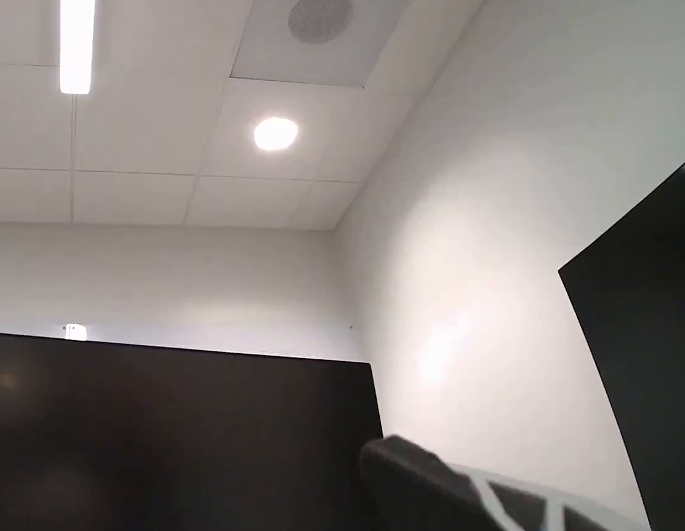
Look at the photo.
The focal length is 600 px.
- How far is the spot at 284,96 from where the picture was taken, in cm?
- 259.3 centimeters.
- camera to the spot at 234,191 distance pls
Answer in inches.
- 121.2 inches.
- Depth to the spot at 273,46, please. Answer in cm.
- 233.8 centimeters.
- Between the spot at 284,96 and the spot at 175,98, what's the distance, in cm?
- 46.6 centimeters.
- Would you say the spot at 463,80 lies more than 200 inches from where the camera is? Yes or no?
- No.
